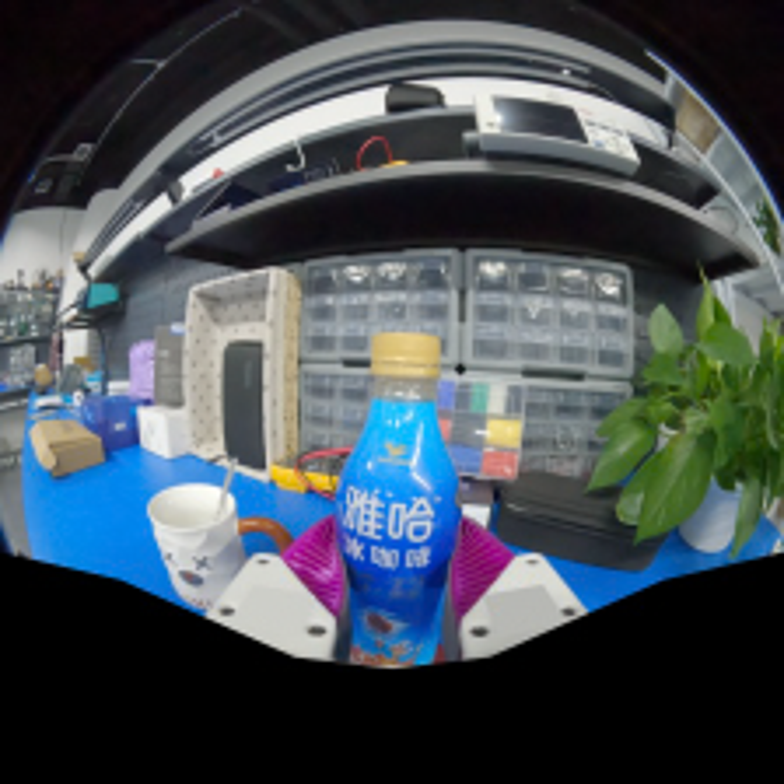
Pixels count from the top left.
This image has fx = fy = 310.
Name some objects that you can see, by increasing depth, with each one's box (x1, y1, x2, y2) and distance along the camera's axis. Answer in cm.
- white mug: [147, 483, 294, 609]; 16.3 cm
- black plastic case: [497, 472, 665, 570]; 28.2 cm
- blue box: [448, 444, 483, 476]; 39.4 cm
- blue box: [438, 382, 455, 410]; 41.5 cm
- black rectangular speaker: [224, 343, 266, 469]; 46.1 cm
- white small box: [136, 406, 192, 458]; 49.2 cm
- beige storage box: [182, 270, 301, 480]; 53.1 cm

